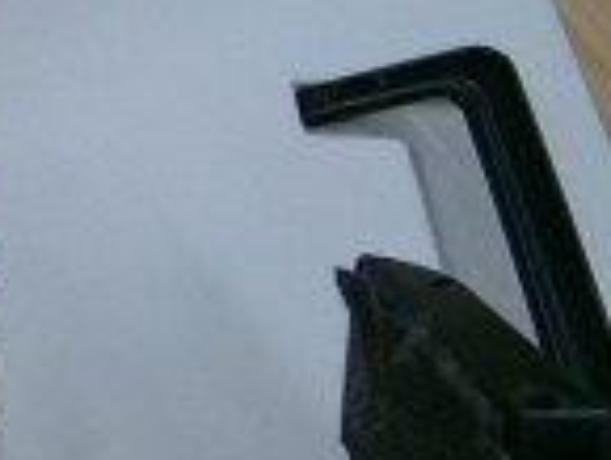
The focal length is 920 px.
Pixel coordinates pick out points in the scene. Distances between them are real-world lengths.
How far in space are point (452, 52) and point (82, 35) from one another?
0.302 ft

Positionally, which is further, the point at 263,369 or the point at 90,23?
the point at 90,23

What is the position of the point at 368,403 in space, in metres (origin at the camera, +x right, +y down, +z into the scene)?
(0.006, 0.018, 0.099)

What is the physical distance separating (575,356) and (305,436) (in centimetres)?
5.9

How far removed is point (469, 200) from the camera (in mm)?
236

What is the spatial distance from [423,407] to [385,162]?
0.156 meters

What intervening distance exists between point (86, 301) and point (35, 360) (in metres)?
0.017

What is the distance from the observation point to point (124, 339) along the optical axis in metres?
0.188

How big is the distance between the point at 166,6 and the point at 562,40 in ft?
0.388

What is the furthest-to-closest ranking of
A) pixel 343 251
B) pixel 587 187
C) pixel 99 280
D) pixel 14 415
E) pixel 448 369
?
1. pixel 587 187
2. pixel 343 251
3. pixel 99 280
4. pixel 14 415
5. pixel 448 369

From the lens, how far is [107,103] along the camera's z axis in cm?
21.4

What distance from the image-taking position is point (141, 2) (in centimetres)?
23.2

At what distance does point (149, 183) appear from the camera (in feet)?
0.685

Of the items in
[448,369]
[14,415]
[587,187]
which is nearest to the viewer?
[448,369]

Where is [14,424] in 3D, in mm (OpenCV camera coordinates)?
(-56, 38, 170)

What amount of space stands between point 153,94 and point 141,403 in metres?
0.077

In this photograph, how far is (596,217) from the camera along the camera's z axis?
0.850 feet

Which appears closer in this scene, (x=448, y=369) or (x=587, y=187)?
(x=448, y=369)

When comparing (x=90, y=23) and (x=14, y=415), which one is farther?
(x=90, y=23)

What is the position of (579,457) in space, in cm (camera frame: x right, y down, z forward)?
(2.0, 1.8, 7.6)

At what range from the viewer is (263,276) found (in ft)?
0.689

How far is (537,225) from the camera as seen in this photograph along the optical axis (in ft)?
0.730

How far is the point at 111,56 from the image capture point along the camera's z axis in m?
0.221
